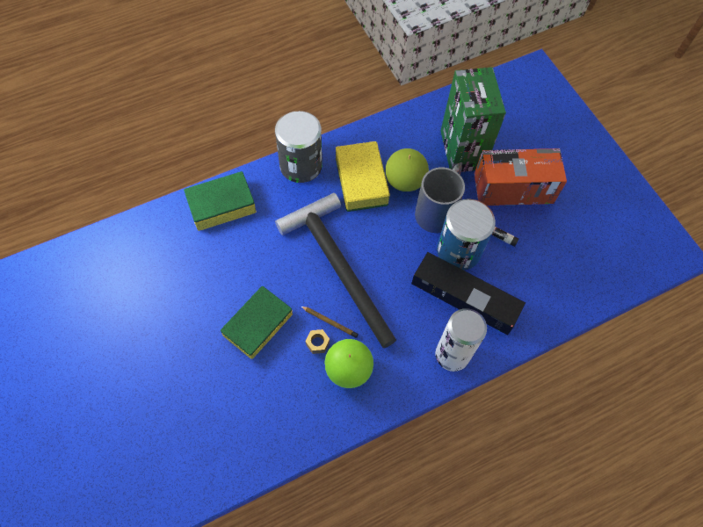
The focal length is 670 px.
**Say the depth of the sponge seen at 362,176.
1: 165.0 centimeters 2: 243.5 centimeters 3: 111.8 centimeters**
3

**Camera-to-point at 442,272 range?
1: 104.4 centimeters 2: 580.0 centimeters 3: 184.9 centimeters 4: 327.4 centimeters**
1

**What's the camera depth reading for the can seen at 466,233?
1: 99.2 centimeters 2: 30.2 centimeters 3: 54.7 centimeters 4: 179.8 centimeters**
1

